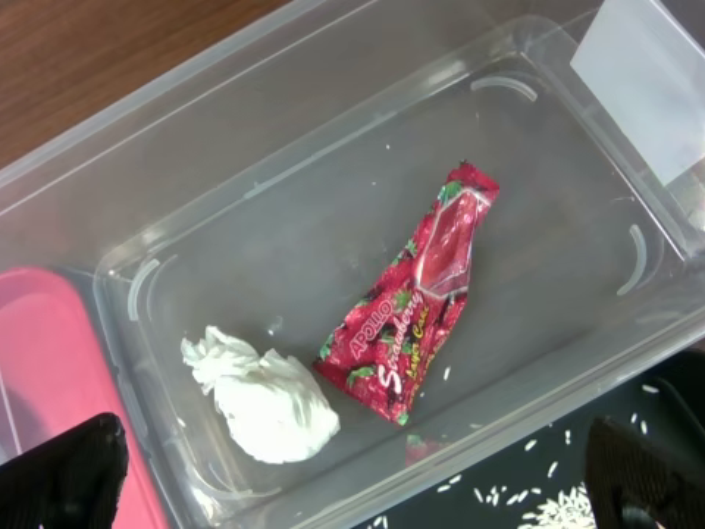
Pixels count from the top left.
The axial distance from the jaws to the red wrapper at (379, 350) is 132 millimetres.
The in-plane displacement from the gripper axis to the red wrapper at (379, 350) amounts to 12 millimetres right and 71 millimetres down.
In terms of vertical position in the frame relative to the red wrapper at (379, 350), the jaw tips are further down.
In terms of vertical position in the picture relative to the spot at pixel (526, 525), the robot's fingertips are further up.
